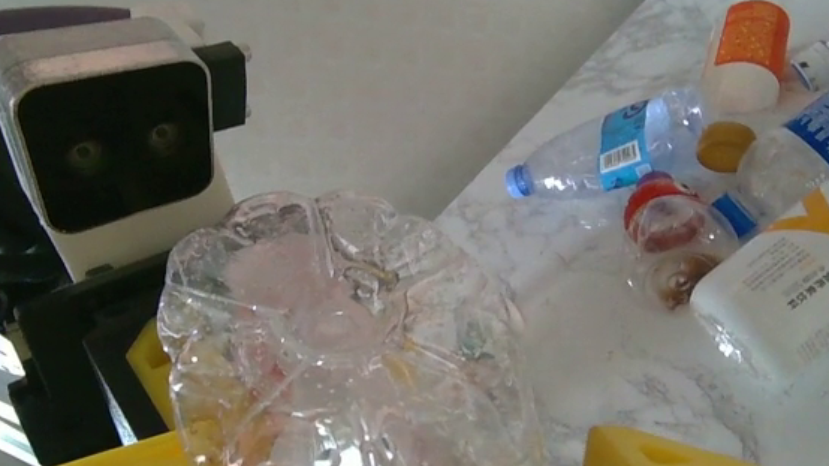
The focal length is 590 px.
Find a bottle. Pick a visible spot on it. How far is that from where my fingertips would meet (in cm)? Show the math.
Where the fingertips would meet: at (417, 452), depth ≈ 9.3 cm
Bottle: at (605, 153), depth ≈ 51.7 cm
Ahead = object depth − fingertip depth = 51.7 − 9.3 = 42.4 cm
Right of the fingertips ≈ 16.7 cm
Down from the fingertips ≈ -9.9 cm
Straight-line distance = √(ahead² + right² + down²) = √(42.4² + 16.7² + (-9.9)²) = 46.6 cm
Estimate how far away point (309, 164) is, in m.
0.750
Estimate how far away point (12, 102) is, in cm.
11.5
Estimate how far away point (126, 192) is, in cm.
14.5
